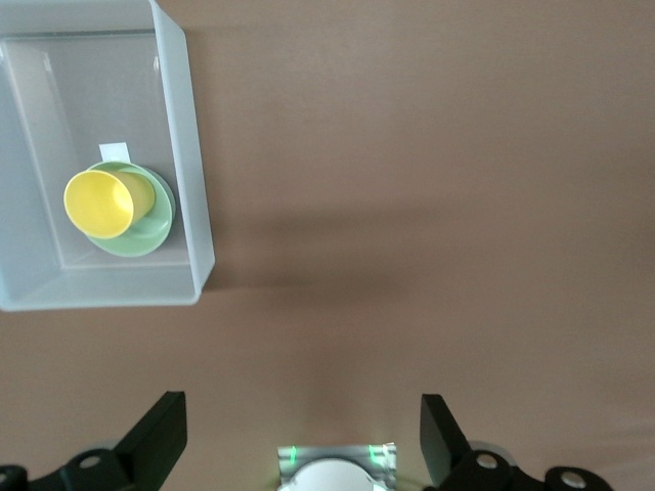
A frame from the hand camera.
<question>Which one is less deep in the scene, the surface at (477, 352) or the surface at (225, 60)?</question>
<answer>the surface at (225, 60)</answer>
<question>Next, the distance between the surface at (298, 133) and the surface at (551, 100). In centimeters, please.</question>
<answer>31cm</answer>
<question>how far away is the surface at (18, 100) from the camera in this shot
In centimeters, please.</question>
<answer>47cm</answer>
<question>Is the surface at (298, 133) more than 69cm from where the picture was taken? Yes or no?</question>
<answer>no</answer>
